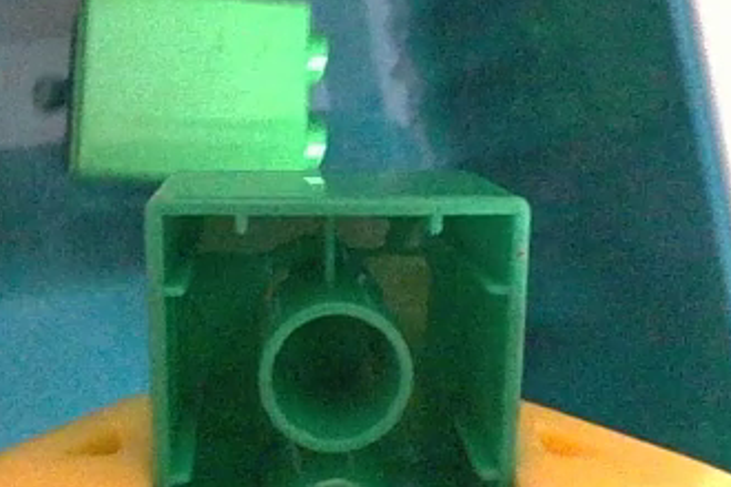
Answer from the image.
Operator: From the tips of the fingers, how far forward along the approach axis is the green brick at [191, 80], in cm? Roughly is fine.
Robot: 7
Operator: How far left/right must the TCP travel to sit in line with the green brick at [191, 80], in cm? Roughly is fine. Count right as positive.
Robot: -2
